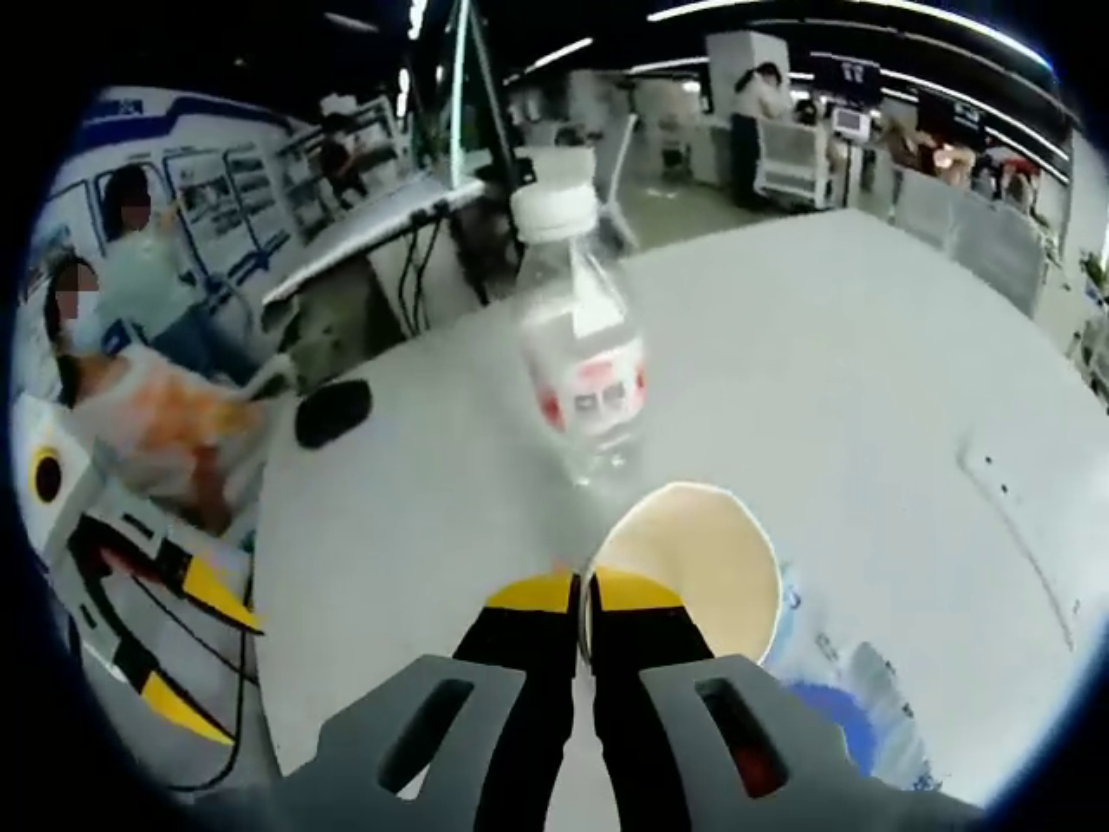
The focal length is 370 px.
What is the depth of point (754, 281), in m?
0.375
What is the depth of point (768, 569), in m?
0.107
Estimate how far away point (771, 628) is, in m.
0.097
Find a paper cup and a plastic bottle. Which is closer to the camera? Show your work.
Paper cup: at (690, 536), depth ≈ 11.8 cm
Plastic bottle: at (579, 333), depth ≈ 14.1 cm
Depths: 11.8 < 14.1
Answer: paper cup
